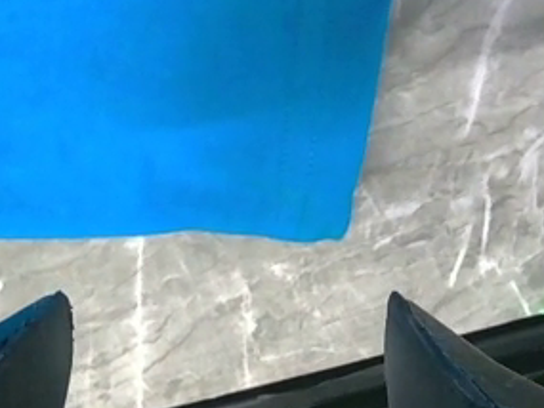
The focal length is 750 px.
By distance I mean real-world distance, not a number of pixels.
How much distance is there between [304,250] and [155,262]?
46 millimetres

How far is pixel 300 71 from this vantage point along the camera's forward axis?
7.64 inches

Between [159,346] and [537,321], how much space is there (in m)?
0.127

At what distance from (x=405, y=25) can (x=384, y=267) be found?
0.079 m

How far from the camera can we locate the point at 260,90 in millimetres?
196

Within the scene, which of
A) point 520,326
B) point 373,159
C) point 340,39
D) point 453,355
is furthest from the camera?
point 520,326

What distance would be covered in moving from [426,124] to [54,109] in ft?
0.328

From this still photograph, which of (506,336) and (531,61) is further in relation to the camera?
(506,336)

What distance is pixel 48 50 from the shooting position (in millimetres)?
186

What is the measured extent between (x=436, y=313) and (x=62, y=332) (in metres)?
0.143

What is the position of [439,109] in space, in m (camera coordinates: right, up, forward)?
(0.045, 0.026, 0.206)

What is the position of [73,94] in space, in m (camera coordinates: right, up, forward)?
(-0.051, 0.028, 0.193)

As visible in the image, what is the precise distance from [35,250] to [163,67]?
73 mm

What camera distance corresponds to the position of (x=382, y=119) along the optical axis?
20.6cm

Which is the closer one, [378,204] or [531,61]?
[531,61]

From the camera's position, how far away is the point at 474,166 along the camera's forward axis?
217 millimetres

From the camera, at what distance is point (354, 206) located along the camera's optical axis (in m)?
0.222

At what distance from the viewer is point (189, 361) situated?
254 millimetres

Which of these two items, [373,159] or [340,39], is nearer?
[340,39]

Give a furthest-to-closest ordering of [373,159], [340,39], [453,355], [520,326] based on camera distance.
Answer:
1. [520,326]
2. [373,159]
3. [340,39]
4. [453,355]

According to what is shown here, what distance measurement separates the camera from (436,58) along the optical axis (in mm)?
197

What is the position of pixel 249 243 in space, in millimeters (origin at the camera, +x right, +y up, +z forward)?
(-7, -12, 227)

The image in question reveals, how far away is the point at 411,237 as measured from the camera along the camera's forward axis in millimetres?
230
